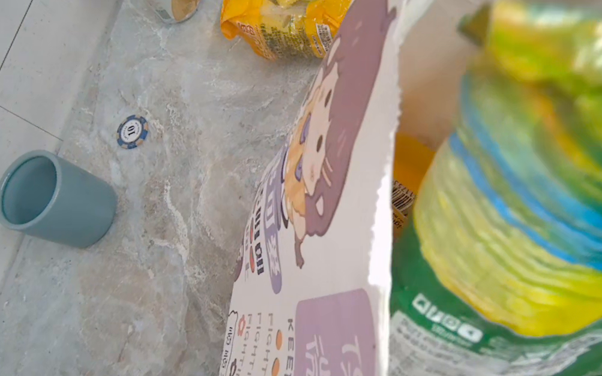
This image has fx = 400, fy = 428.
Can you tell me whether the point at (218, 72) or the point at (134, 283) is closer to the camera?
the point at (134, 283)

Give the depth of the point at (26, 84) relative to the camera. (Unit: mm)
554 millimetres

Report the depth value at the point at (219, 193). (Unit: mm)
446 millimetres

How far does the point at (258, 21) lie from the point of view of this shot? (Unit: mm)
450 millimetres

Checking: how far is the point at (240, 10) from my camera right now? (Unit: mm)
459 millimetres

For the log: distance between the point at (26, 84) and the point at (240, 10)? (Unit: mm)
287 millimetres

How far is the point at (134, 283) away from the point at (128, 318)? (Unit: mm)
33 millimetres

